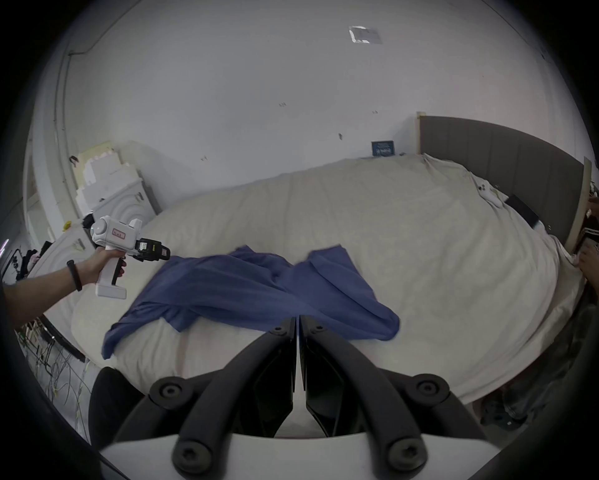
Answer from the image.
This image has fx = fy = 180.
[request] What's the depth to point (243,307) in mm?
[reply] roughly 275 mm
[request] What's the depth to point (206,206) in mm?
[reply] roughly 855 mm
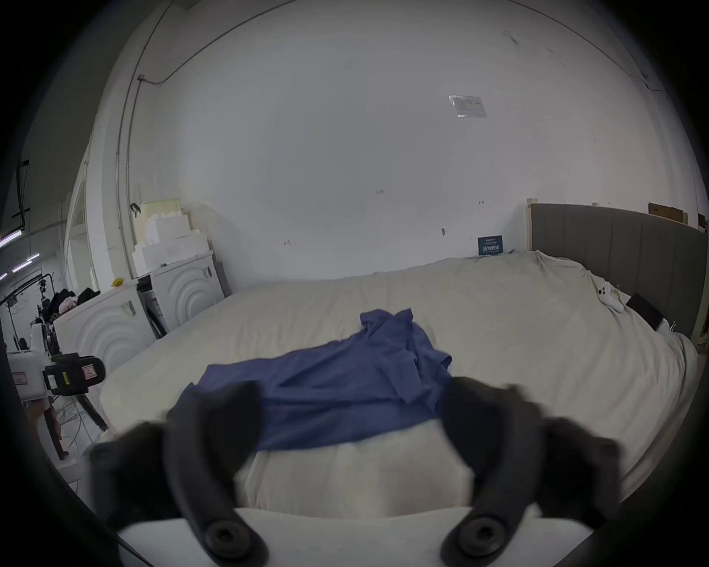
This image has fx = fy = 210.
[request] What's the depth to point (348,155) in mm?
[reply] roughly 1098 mm
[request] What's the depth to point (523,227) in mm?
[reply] roughly 1047 mm
